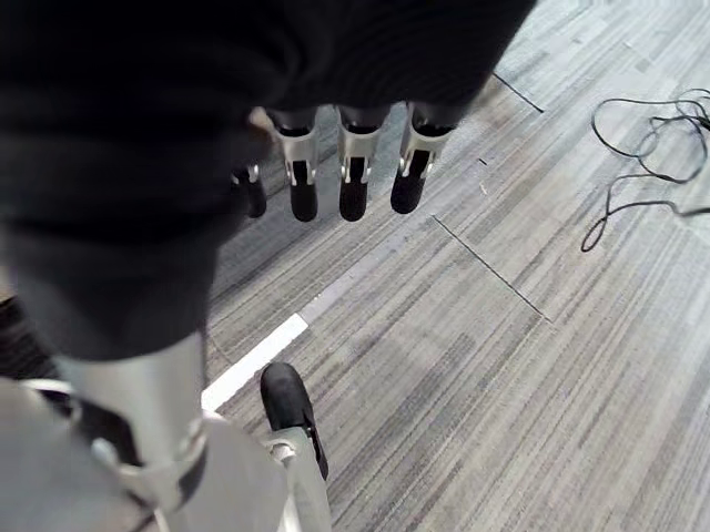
Comparing point column 202, row 468 with point column 666, row 324, the object at greater depth is point column 666, row 324.
The distance from the camera to point column 470, row 143 is 76.2 cm.
Comparing point column 619, row 418 with point column 69, row 356, the object at greater depth is point column 619, row 418.
